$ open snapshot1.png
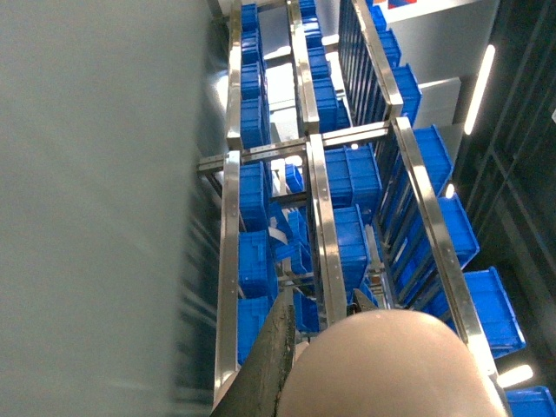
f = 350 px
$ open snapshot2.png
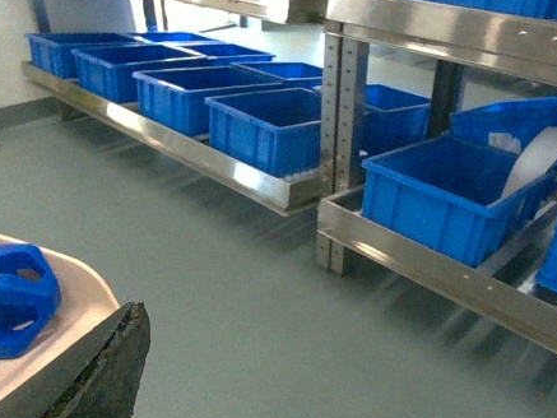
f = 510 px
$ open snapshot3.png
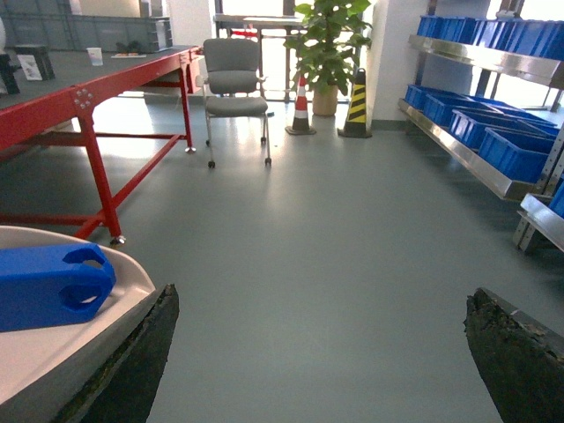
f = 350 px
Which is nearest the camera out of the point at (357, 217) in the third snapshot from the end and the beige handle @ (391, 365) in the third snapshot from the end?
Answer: In the comparison between the point at (357, 217) in the third snapshot from the end and the beige handle @ (391, 365) in the third snapshot from the end, the closer to the camera is the beige handle @ (391, 365) in the third snapshot from the end.
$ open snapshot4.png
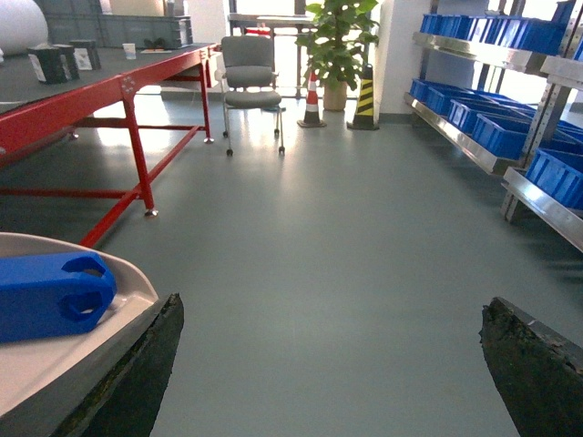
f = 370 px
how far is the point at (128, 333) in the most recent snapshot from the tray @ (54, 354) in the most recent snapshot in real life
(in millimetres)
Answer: The tray @ (54, 354) in the most recent snapshot and the point at (128, 333) in the most recent snapshot are 219 mm apart.
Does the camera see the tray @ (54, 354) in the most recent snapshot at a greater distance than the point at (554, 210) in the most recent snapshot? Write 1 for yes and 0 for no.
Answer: 0
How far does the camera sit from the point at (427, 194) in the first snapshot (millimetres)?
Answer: Looking through the camera, the point at (427, 194) in the first snapshot is about 1826 mm away.
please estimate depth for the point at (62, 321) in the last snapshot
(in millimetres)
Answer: As far as I can tell, the point at (62, 321) in the last snapshot is 254 mm from the camera.
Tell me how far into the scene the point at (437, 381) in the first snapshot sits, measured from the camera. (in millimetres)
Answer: The estimated depth of the point at (437, 381) in the first snapshot from the camera is 63 mm.
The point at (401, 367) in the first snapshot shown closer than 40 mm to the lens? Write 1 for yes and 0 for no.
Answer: 0
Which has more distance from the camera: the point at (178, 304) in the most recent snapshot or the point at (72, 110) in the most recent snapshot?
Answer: Given the point at (72, 110) in the most recent snapshot and the point at (178, 304) in the most recent snapshot, the farther one from the lens is the point at (72, 110) in the most recent snapshot.
